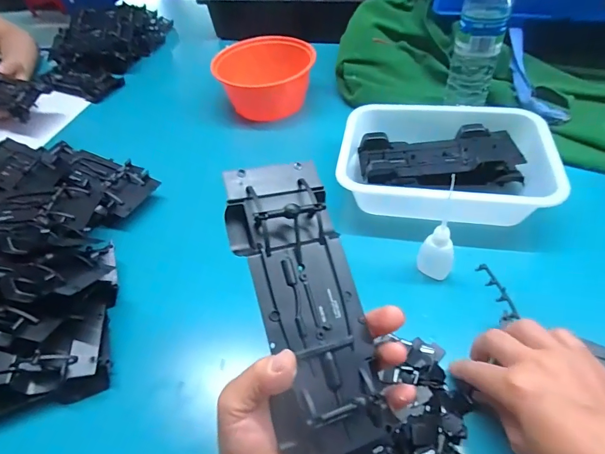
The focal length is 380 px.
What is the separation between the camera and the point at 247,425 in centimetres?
22.5

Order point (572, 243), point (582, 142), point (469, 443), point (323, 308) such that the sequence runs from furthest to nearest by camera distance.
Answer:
point (582, 142) > point (572, 243) > point (469, 443) > point (323, 308)

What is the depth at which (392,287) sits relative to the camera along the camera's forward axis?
1.381 ft

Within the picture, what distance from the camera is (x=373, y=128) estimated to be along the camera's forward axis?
20.65 inches

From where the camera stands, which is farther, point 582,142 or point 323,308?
point 582,142

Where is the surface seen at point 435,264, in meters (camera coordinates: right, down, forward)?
(0.137, 0.038, 0.395)

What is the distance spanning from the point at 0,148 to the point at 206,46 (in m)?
0.571

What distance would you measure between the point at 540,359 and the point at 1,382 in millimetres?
423

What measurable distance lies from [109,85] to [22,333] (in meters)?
0.578

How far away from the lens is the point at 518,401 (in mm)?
253

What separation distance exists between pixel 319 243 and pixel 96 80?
689 mm

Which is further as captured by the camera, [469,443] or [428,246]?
[428,246]

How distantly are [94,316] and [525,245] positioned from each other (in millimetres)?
490

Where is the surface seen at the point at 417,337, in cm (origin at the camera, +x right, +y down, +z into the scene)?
(11.1, 10.6, 36.9)

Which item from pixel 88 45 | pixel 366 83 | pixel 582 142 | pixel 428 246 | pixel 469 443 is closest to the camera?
pixel 469 443

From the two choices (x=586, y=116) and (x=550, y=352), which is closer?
(x=550, y=352)

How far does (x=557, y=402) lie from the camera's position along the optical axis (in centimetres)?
24.0

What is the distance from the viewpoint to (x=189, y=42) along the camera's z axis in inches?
37.67

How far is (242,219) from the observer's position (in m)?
0.273

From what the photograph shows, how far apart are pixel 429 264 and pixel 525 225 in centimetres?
17.5

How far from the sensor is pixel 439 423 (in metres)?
0.304

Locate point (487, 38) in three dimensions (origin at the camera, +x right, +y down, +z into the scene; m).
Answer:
(0.242, -0.247, 0.501)

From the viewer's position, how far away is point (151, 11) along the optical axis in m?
0.886
